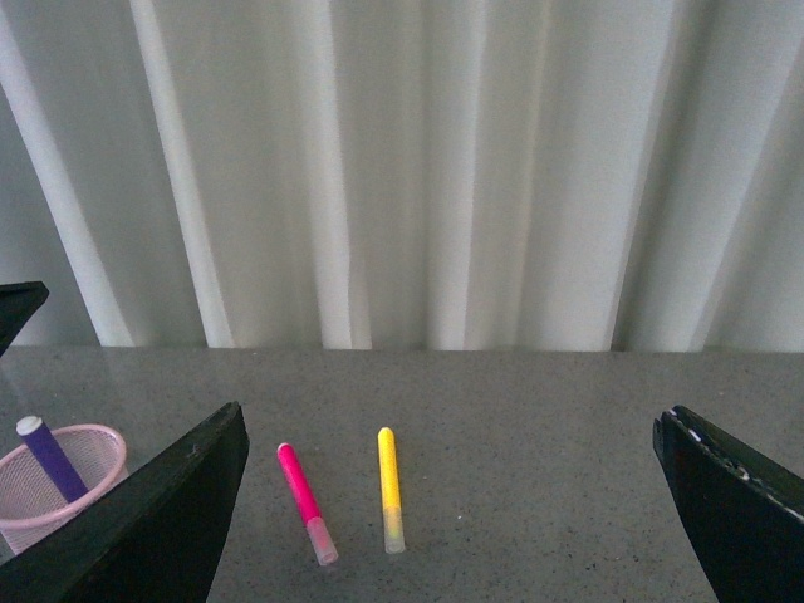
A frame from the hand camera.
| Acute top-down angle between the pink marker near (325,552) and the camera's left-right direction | 63 degrees |
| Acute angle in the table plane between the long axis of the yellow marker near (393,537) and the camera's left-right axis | 85 degrees |
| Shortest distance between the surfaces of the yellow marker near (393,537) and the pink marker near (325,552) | 1.5 inches |
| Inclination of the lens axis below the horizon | 29 degrees |
